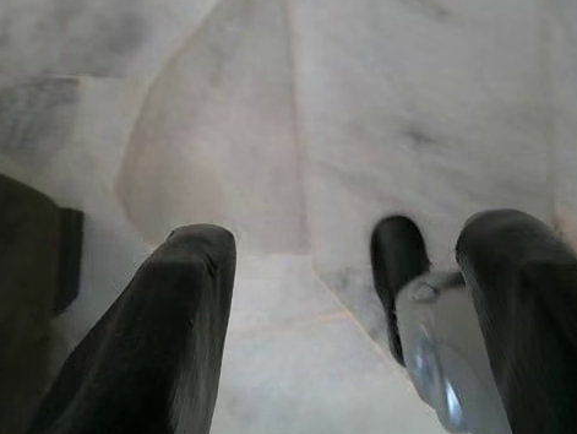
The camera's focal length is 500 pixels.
### Quick one: depth of the spot at pixel (172, 159)?
a: 656 millimeters
b: 1077 millimeters
a

### Quick one: depth of the spot at pixel (234, 102)?
a: 350 millimeters
b: 639 millimeters
c: 191 millimeters
d: 105 millimeters
b

### Quick one: depth of the spot at pixel (126, 75)?
a: 369 millimeters
b: 658 millimeters
b

### Quick one: depth of the spot at pixel (250, 378)?
a: 406 millimeters
b: 251 millimeters
c: 1068 millimeters
d: 659 millimeters
d

### Quick one: depth of the spot at pixel (576, 120)?
a: 833 millimeters
b: 1191 millimeters
c: 582 millimeters
d: 407 millimeters
c

